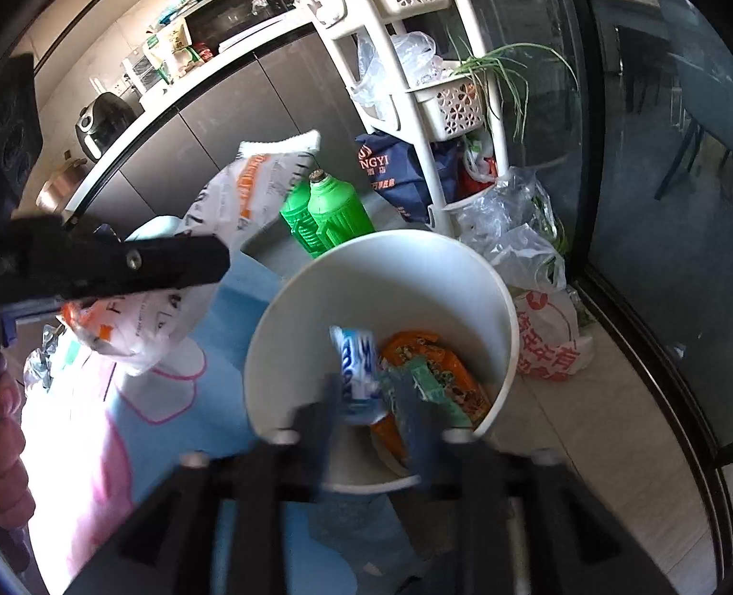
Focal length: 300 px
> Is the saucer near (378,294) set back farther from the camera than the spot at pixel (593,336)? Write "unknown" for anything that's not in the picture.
unknown
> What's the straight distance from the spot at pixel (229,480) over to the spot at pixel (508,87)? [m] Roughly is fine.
0.68 m
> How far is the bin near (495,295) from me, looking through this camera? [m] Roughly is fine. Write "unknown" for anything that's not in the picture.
0.18 m
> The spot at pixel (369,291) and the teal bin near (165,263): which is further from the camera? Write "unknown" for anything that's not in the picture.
unknown
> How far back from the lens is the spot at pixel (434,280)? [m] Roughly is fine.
0.25 m
